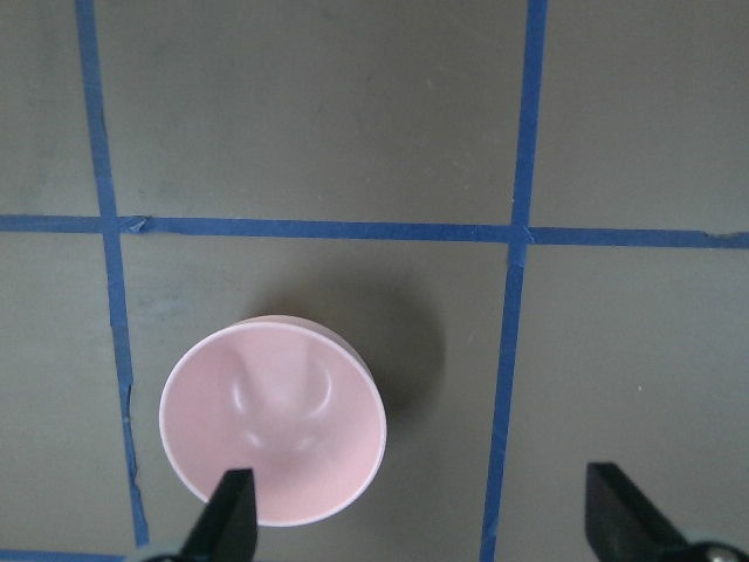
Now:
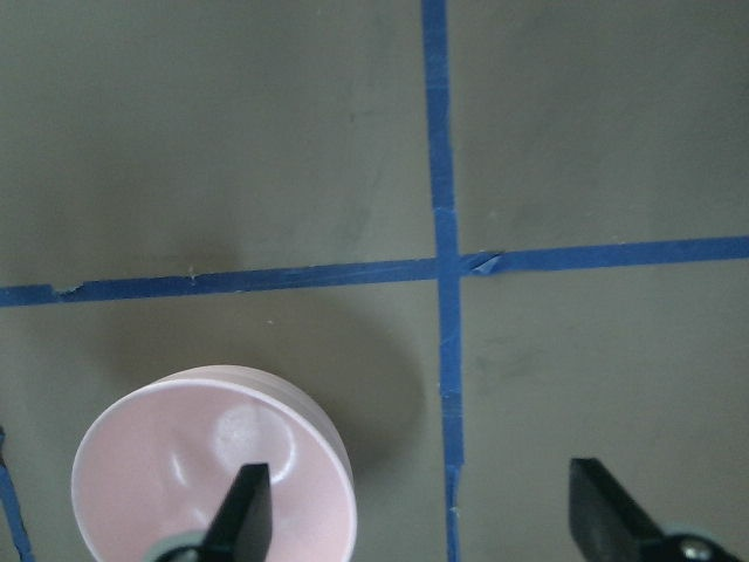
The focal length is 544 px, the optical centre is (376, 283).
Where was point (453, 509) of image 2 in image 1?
[126, 420]
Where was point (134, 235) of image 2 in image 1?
out of view
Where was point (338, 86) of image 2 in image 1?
[18, 77]
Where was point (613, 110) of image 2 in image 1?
[223, 117]
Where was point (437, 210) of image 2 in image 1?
[98, 179]
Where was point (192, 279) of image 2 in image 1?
out of view
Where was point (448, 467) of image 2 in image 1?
[121, 386]
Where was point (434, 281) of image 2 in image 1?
[100, 235]
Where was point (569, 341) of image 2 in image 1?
[205, 290]
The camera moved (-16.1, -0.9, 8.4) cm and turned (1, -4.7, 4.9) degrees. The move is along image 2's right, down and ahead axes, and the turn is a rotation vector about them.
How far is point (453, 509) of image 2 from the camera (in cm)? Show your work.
In image 1: (126, 420)
Lens distortion: small
Without the rotation = (126, 420) rotated by (-1, 4.7, -4.9) degrees = (190, 444)
Parallax in x = 190 − 453 = -263 px
Pixels from centre = 190 − 376 = -186 px
Depth = (focal length × move right − pixels from centre × move ahead) / parallax = (544 × (-16.1) − (-186) × 8.4) / (-263) = (-8758.4 − (-1562.4)) / (-263) = -7196 / (-263) = 27.4 cm
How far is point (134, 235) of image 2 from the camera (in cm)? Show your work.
In image 1: out of view, so can't triangulate
Depth by eye ≈ 24.8 cm
